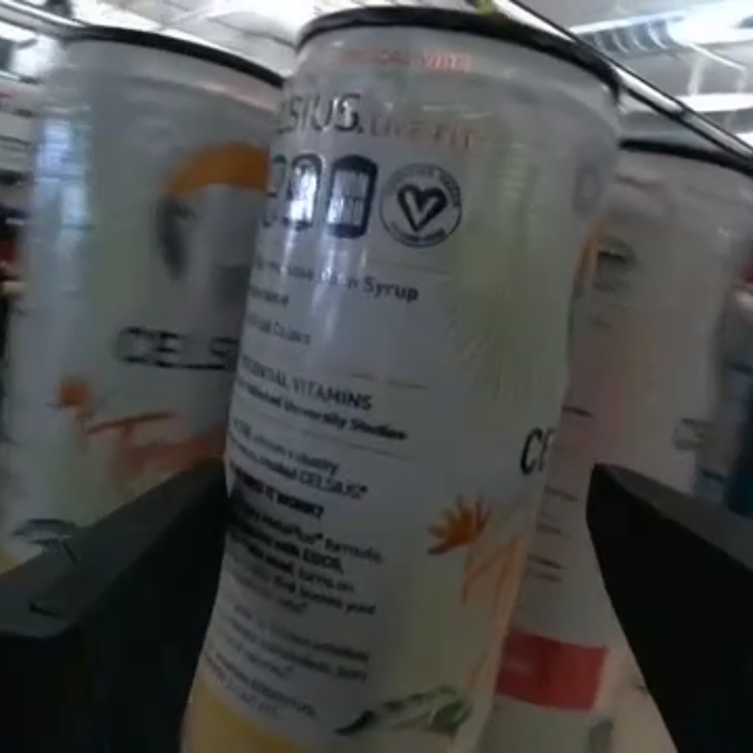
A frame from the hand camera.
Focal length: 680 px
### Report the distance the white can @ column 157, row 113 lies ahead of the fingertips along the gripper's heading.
3.4 centimeters.

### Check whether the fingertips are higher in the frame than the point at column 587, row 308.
No.

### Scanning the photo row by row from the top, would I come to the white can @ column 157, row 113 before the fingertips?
Yes.

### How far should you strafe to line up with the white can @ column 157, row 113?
4.7 centimeters to the left.

